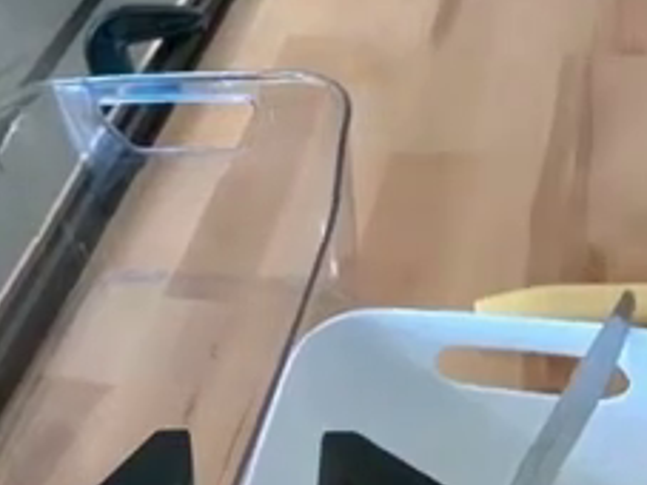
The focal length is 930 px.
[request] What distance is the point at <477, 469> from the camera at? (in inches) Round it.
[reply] 13 inches.
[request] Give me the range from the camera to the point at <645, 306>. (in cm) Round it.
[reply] 38 centimeters.
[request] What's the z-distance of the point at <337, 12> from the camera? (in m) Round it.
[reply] 0.60 meters.
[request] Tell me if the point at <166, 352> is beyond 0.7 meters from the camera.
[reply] Nope.
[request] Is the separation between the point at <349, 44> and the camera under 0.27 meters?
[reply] Nope.
